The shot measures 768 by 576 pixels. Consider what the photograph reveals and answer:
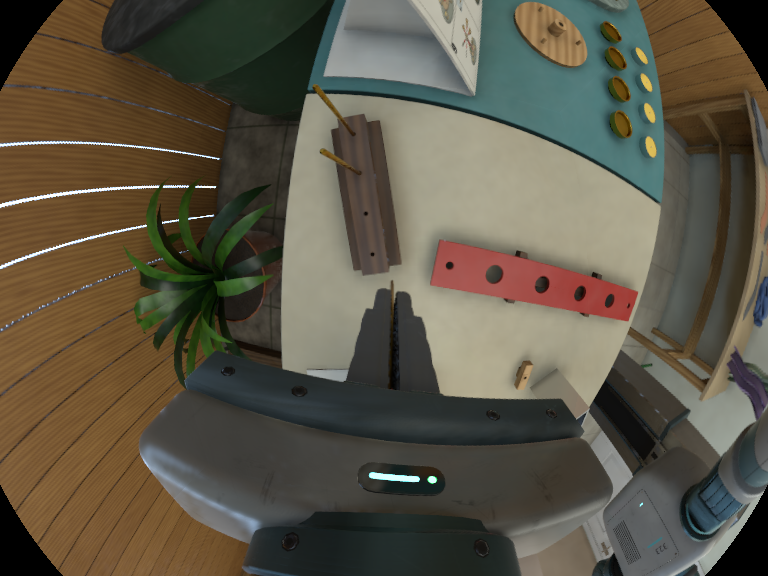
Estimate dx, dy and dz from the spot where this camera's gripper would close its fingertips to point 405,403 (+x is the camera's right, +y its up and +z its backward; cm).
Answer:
(0.0, -2.1, 13.7)

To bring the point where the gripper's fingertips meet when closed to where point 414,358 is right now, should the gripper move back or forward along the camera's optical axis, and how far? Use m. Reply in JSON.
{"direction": "back", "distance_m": 0.094}

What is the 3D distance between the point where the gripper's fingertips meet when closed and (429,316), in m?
0.148

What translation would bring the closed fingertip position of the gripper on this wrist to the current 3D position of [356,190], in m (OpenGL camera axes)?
(-0.035, 0.117, -0.055)

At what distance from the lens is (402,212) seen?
304 millimetres

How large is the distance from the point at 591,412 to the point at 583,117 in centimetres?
95.5

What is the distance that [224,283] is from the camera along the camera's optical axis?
0.636 metres

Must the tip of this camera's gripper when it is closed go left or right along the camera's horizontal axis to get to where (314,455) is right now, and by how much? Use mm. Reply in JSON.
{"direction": "left", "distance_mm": 21}

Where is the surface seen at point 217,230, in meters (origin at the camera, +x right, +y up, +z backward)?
(-0.440, 0.152, -0.578)

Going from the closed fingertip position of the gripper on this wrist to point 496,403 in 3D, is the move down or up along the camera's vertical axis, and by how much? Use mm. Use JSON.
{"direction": "down", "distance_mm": 25}

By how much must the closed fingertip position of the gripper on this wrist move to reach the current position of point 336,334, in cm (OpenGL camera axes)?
(-7.3, -5.3, -15.0)

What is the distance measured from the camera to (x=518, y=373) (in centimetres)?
36.1

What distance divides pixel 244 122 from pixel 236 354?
42.34 inches

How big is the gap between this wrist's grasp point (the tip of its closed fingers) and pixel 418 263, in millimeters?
128

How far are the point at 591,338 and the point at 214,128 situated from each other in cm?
153.4

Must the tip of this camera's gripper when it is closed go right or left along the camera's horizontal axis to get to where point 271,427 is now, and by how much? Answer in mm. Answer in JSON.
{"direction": "left", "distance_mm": 33}

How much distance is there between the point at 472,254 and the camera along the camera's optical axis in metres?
0.296

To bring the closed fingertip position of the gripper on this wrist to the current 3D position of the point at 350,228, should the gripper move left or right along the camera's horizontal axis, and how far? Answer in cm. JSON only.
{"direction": "left", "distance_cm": 4.6}

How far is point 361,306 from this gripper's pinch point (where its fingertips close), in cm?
14.1

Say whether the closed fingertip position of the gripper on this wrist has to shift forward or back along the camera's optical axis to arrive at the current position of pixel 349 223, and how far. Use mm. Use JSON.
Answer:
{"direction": "forward", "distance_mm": 95}
